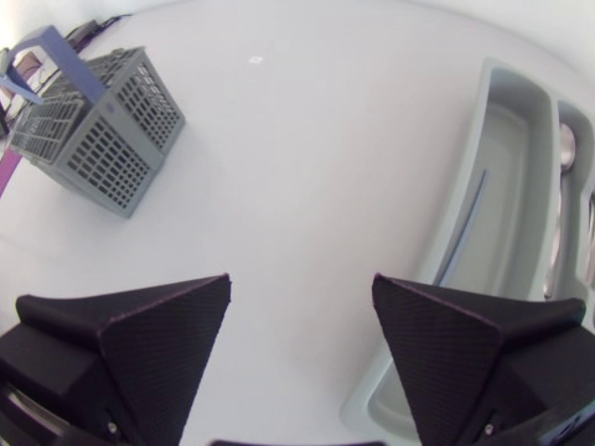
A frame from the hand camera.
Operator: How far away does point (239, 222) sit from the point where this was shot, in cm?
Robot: 24.7 centimetres
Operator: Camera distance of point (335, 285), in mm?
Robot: 211 millimetres
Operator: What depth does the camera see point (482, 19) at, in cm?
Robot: 33.0 centimetres
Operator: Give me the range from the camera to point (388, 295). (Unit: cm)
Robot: 9.3 centimetres
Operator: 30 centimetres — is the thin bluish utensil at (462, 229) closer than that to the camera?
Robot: yes
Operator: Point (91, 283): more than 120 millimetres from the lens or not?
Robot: yes
